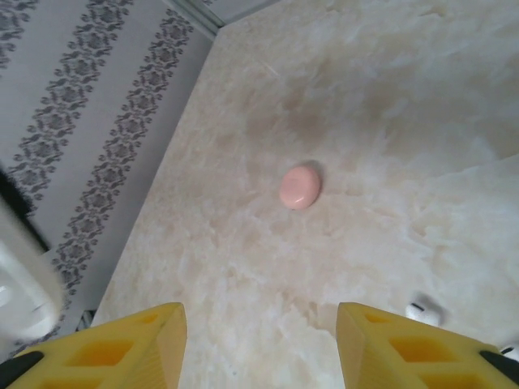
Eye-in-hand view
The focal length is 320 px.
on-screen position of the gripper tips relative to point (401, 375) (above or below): above
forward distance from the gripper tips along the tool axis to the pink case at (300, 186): 23.7 cm
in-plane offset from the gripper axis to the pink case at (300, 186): 4.3 cm right, 6.2 cm down
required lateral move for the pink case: right
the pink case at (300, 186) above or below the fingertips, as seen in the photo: above
